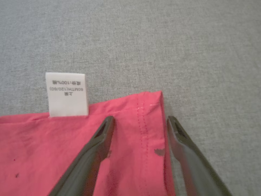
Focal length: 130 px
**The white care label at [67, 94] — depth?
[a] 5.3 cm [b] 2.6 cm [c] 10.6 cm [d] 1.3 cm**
[c]

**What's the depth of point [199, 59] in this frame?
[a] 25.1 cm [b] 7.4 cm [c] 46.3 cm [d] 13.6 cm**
[d]

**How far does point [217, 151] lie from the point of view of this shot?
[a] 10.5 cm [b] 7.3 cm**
[a]

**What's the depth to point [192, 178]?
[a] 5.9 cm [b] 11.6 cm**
[a]

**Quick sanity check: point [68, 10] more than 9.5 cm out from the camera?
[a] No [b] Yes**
[b]

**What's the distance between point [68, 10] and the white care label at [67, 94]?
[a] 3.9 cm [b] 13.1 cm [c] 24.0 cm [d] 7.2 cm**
[b]

